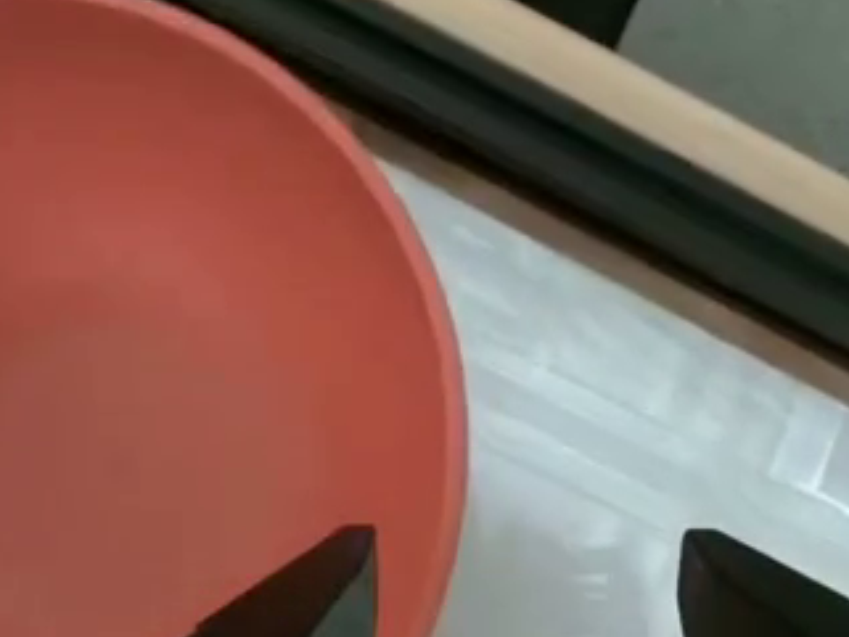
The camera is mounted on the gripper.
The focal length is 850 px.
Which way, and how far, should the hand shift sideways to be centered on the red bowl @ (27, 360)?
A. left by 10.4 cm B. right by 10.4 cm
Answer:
A. left by 10.4 cm
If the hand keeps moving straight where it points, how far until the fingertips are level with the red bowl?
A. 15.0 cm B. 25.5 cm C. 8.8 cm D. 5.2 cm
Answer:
C. 8.8 cm
